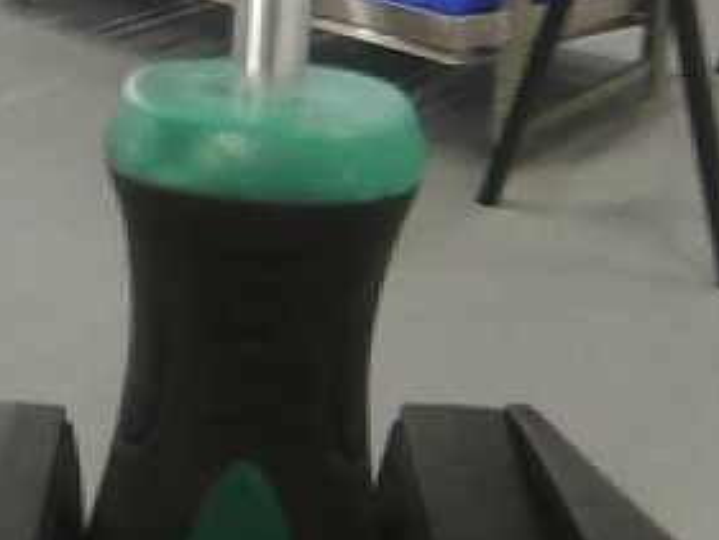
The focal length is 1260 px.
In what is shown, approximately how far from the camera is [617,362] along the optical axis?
2.130 meters

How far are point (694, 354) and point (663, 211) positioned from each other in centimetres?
52.2

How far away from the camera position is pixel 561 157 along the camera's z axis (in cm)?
284.4

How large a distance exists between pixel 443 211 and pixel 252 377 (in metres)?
2.523

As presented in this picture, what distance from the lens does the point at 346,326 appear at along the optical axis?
0.319 feet

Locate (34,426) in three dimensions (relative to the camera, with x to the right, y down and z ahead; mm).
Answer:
(-27, 13, 103)

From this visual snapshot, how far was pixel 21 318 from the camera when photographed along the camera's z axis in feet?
7.380

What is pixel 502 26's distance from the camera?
2.673 metres

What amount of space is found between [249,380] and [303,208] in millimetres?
14

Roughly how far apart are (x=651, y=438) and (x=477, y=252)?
60.7 centimetres

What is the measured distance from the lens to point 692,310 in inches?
89.51

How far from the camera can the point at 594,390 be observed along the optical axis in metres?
2.059

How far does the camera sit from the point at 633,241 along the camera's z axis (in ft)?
8.157

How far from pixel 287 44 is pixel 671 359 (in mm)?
2111

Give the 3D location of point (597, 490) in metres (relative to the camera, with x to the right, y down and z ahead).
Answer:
(0.017, 0.016, 0.099)

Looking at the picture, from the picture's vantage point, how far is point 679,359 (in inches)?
84.22

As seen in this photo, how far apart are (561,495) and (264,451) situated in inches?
0.86

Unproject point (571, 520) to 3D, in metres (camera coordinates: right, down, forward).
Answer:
(0.015, 0.017, 0.093)
